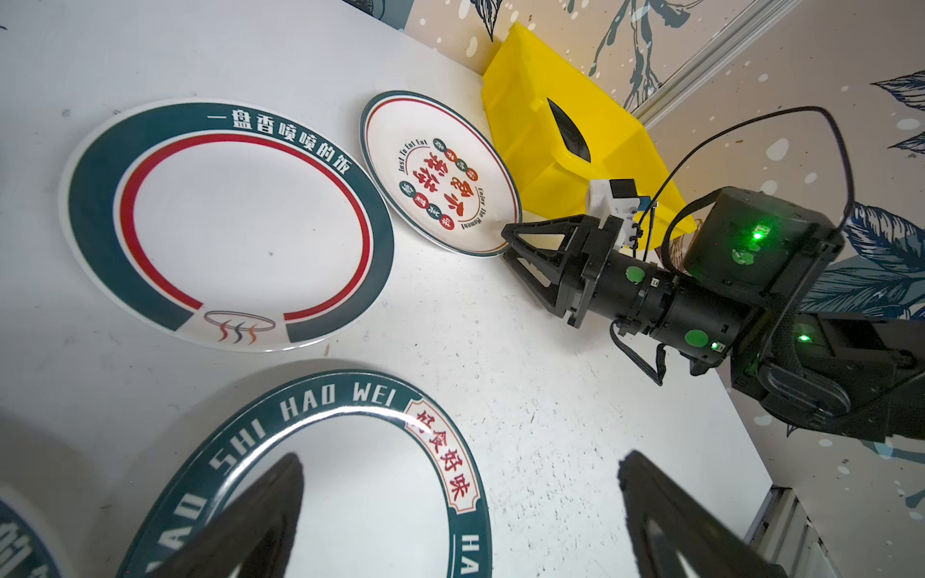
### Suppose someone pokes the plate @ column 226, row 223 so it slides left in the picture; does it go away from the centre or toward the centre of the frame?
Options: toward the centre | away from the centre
away from the centre

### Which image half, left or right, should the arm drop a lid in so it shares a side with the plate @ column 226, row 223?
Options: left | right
left

